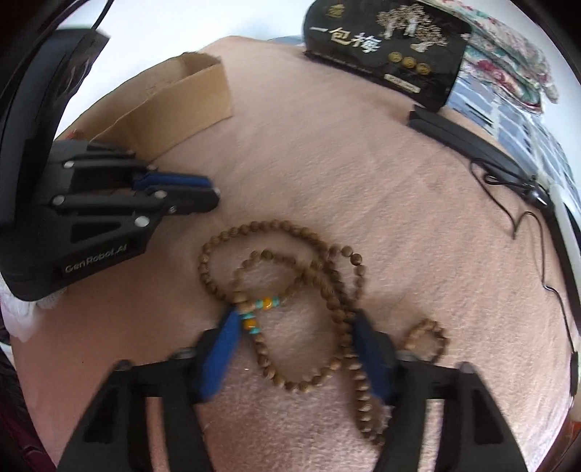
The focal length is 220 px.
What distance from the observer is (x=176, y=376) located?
6.2 cm

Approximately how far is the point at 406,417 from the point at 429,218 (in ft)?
0.44

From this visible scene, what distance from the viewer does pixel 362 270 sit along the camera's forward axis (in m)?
0.12

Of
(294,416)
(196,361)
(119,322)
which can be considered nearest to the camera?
(196,361)

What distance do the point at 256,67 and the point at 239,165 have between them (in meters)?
0.24

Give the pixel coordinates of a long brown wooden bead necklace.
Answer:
[290, 268]

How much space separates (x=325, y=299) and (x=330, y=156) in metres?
0.11

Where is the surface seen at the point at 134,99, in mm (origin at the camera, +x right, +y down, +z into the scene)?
(-227, -220, 203)

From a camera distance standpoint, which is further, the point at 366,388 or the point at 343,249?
the point at 343,249

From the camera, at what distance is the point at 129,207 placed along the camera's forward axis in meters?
0.09

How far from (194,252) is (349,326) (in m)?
0.10

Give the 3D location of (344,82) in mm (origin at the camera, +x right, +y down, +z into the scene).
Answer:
(67, -220, 222)

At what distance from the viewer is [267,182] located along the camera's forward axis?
15.2 centimetres

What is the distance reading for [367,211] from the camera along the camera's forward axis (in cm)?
14.0

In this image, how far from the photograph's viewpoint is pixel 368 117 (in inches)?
7.36

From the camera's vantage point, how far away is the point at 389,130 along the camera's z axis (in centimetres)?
17.8

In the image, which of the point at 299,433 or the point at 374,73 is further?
the point at 374,73

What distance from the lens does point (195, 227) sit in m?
0.14
